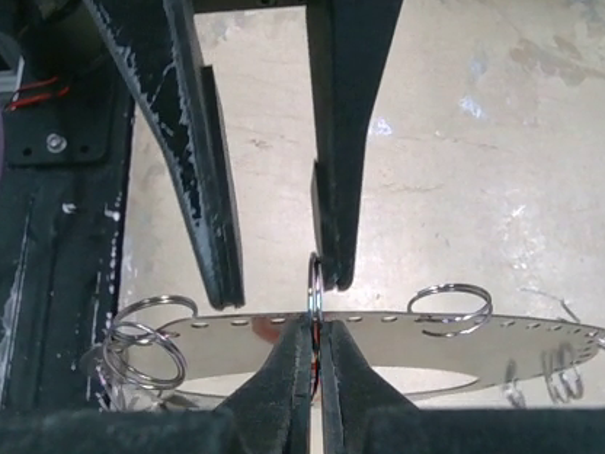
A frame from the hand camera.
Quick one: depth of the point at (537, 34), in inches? 18.9in
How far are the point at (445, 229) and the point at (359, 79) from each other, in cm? 31.1cm
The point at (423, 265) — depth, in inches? 16.2in
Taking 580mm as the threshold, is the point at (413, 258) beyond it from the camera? no
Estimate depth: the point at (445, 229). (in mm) 420mm
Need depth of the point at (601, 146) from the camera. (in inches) 17.2in
